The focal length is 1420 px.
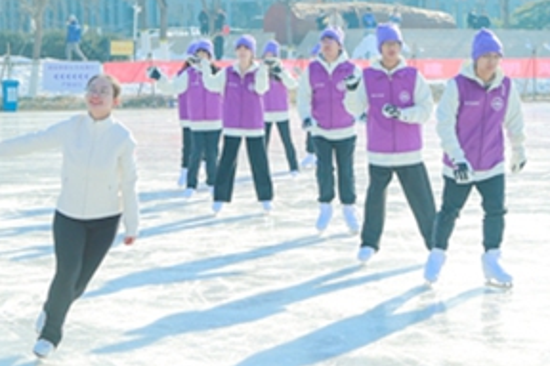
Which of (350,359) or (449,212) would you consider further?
(449,212)

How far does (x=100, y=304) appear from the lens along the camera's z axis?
906 centimetres

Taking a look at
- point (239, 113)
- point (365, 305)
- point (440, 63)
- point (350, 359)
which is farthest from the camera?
point (440, 63)

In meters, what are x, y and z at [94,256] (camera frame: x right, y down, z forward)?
(-0.96, 0.39, 7.56)

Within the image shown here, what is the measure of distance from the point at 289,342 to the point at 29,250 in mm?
4153

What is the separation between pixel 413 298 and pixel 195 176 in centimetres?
686

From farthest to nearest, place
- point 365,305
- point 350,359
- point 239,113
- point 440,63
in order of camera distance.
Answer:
point 440,63
point 239,113
point 365,305
point 350,359

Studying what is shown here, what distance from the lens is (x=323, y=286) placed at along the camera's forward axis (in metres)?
9.72

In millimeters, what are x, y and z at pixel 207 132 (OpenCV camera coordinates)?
(-752, -561, 15682)

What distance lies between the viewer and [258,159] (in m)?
13.8

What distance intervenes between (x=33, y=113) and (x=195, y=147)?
66.3ft

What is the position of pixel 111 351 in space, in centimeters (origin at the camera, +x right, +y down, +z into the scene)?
(-88, 91, 766)

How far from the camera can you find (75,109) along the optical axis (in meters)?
36.5

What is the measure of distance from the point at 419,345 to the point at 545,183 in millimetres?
9281

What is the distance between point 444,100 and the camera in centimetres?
938

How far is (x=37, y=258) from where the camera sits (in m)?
11.0

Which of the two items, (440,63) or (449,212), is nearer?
(449,212)

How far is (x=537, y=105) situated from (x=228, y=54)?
16822 millimetres

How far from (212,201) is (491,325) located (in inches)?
248

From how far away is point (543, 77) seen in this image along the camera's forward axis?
41984mm

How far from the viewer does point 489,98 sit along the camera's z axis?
9431mm

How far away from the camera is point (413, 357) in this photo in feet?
24.5

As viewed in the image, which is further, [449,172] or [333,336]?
[449,172]
